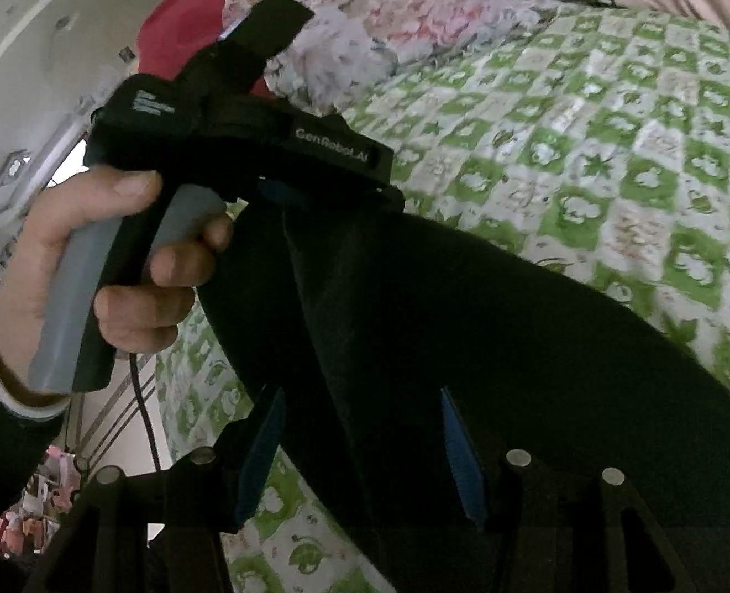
Input: Which of point (x=453, y=382) or point (x=512, y=163) is the shorter distance from the camera?
Output: Point (x=453, y=382)
Input: Hey, which is nearer the camera, the dark pants at pixel (x=473, y=337) or point (x=173, y=122)?
Output: Point (x=173, y=122)
Input: Quick one: depth of point (x=349, y=17)?
Output: Around 13.3 inches
Input: how far is point (x=349, y=17) from the dark pants at pixel (x=473, y=337) in real life
Output: Around 17.3 inches
Input: Tell me the distance between the camera and point (x=612, y=93).
Output: Around 7.3 inches
Input: For this image, determine the depth of point (x=197, y=442).
Output: Around 8.8 inches
Input: Along the viewing direction, how far away is point (x=120, y=198)?
Output: Around 3.6 inches
